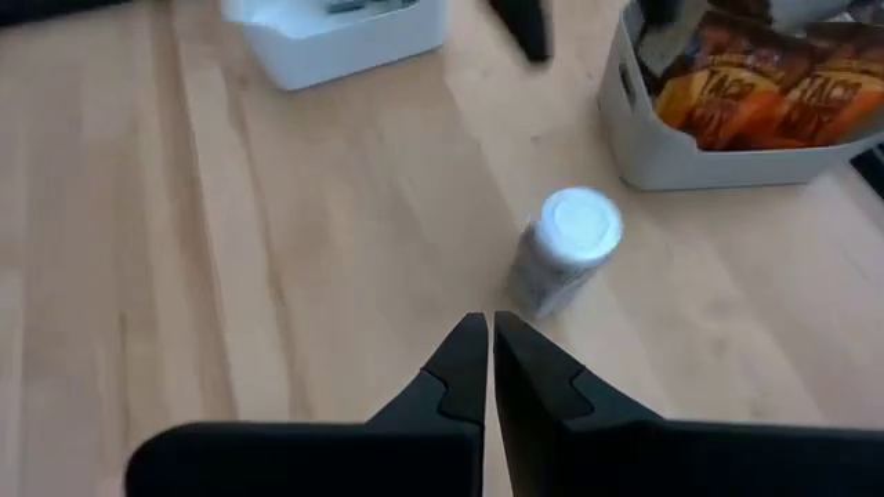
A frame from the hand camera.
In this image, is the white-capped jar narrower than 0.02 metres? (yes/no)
No.
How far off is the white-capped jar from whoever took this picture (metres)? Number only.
0.237
